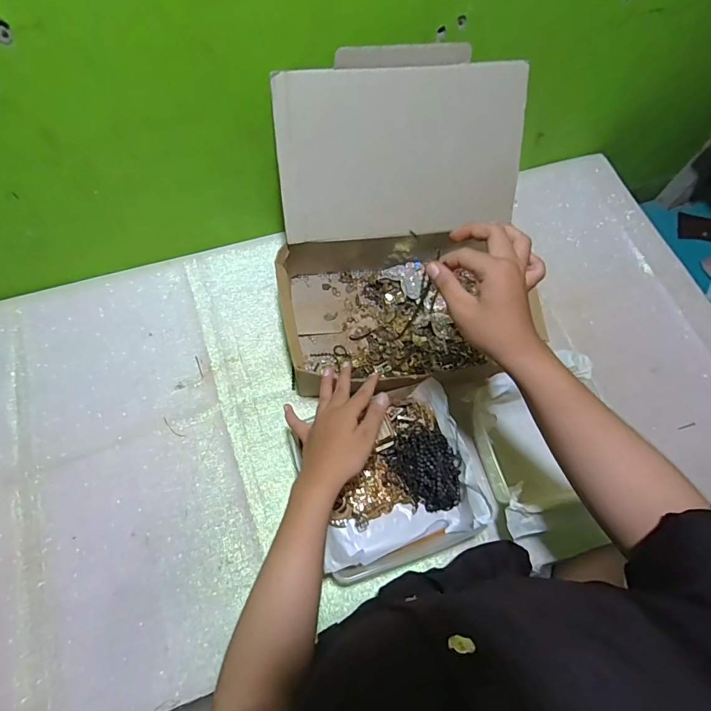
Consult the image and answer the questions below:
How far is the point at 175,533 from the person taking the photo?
0.521 m

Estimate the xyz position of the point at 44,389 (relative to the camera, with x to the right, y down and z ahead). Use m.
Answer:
(-0.444, 0.050, 0.590)

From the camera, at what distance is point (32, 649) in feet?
1.506

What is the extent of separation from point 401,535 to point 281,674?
0.245 metres

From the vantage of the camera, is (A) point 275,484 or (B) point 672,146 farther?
(B) point 672,146

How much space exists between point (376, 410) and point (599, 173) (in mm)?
654

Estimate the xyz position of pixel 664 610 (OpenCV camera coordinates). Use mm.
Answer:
(180, 150, 252)

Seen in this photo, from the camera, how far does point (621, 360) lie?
676 millimetres

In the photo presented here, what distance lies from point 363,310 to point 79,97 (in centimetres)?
41.2

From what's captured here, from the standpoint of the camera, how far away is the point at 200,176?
57.9 centimetres

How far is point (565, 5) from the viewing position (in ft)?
1.920

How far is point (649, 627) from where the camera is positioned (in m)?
0.230

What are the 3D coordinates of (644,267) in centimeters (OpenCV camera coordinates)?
(46.6, -13.9, 72.8)

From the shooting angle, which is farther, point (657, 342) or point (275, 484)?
point (657, 342)

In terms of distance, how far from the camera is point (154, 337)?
0.633 m

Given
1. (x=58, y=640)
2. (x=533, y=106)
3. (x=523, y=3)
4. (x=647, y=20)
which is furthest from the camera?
(x=533, y=106)

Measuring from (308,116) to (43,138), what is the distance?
0.976ft

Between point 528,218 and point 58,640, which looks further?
point 528,218

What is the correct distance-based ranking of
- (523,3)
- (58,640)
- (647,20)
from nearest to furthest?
(58,640)
(523,3)
(647,20)

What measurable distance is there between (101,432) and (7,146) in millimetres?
353

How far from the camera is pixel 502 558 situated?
493 mm

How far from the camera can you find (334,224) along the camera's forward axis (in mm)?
584

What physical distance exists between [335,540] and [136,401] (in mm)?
339
